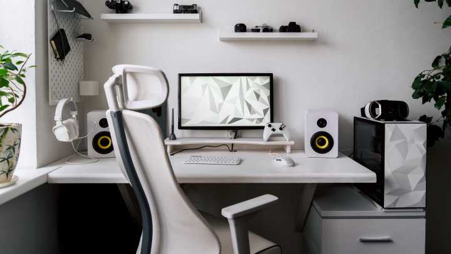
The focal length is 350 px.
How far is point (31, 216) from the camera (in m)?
1.693
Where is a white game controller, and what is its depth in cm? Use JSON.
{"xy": [275, 131], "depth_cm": 201.8}
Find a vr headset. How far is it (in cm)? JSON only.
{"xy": [386, 110], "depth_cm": 182.3}
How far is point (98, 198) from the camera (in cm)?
213.8
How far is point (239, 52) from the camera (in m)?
2.181
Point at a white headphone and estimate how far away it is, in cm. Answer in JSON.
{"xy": [66, 124], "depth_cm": 171.6}
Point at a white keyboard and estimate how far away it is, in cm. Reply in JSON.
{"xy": [213, 160], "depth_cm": 180.2}
